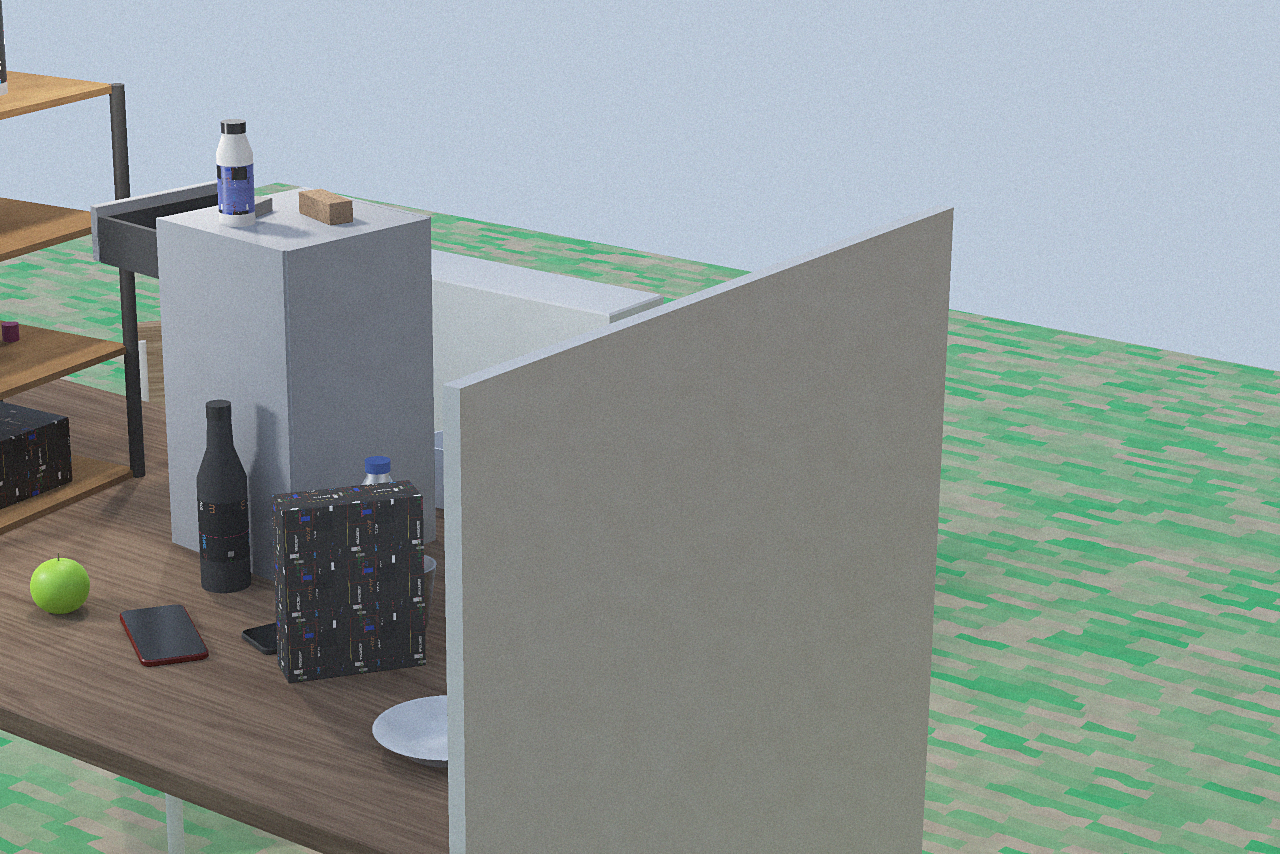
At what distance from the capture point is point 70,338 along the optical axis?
3442 millimetres

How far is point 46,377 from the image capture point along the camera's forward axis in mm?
3279

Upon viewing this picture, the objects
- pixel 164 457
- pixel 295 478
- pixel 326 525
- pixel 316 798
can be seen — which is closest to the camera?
pixel 316 798

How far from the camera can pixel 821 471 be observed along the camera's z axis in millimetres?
2773

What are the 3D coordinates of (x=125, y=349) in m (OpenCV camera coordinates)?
(-0.689, -0.104, 3.409)

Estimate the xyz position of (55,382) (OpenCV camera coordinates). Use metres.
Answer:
(-0.890, -0.068, 3.875)

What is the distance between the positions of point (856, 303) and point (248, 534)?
0.818 meters

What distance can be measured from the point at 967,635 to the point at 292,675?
9.031 feet

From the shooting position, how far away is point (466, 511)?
2.269 m

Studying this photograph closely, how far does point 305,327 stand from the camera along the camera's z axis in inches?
118.22

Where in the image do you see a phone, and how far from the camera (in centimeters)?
(163, 635), 292.5 centimeters

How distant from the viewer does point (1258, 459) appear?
6.456 m

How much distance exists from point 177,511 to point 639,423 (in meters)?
0.952

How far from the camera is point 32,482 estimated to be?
335.4 centimetres

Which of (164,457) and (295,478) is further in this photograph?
(164,457)

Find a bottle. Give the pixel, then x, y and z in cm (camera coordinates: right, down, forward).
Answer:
(222, 507), at (-49.8, 9.6, 303.7)

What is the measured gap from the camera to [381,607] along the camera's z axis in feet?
9.287

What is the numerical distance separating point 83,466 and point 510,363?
1.346 metres

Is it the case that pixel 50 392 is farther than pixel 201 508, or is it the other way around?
pixel 50 392
